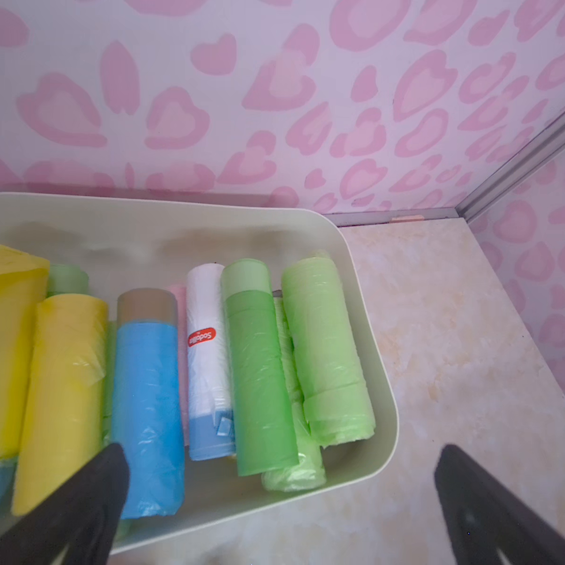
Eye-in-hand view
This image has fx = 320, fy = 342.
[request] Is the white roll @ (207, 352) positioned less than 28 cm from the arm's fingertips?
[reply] yes
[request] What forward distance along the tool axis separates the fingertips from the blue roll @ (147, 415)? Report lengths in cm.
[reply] 9.5 cm
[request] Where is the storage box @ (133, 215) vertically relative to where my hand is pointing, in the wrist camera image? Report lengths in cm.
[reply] up: 0.3 cm
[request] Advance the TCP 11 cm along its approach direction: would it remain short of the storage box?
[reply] yes
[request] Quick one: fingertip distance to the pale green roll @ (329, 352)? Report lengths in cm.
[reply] 14.5 cm
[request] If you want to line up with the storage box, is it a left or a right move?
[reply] left
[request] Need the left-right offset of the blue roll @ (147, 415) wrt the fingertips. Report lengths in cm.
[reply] left: 9.3 cm
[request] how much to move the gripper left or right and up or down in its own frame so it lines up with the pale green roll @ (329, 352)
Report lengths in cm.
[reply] right: 3.6 cm; down: 6.3 cm
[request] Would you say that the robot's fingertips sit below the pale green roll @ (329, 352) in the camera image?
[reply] yes
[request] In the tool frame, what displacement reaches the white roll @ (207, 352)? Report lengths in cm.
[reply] left: 5.8 cm; down: 7.2 cm; forward: 13.8 cm
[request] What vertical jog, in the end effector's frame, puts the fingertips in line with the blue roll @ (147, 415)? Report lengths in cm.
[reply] down: 9.0 cm
